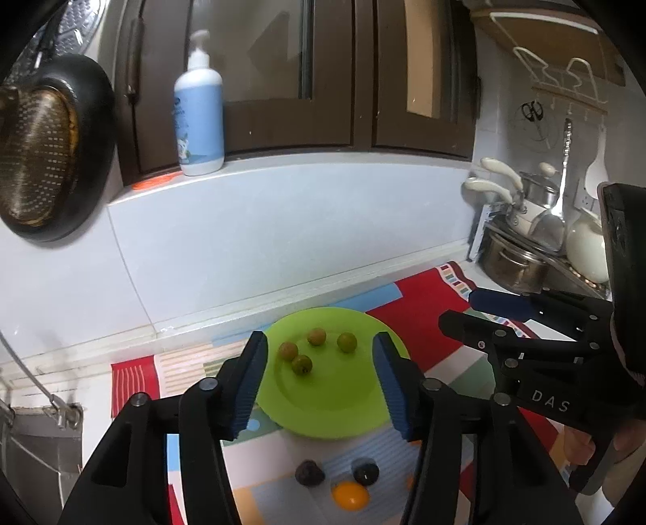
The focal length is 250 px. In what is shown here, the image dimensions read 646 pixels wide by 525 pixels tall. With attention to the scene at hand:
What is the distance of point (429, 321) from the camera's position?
401 millimetres

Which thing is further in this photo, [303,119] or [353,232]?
[353,232]

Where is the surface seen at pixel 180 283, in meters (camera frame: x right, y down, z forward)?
(-0.187, 0.012, 0.294)

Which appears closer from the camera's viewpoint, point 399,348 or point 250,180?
point 250,180

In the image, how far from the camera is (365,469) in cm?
18.9

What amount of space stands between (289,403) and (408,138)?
495 mm

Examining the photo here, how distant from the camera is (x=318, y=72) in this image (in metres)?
0.284

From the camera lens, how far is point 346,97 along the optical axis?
0.324 m

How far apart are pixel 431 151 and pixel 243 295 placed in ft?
1.573

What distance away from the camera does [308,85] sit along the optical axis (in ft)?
0.971

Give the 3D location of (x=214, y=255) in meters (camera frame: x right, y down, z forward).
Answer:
(-0.138, -0.024, 0.300)

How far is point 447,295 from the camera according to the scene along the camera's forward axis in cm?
45.8

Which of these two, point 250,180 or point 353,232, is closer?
point 250,180

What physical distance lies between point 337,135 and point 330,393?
0.383 metres

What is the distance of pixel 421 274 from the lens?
495mm

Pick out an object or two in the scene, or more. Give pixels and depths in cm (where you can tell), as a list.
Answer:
- lime green plate (339, 408): 27.0 cm
- soap bottle (200, 116): 21.0 cm
- black pan (48, 153)

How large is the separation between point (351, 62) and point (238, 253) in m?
0.354

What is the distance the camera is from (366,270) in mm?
440
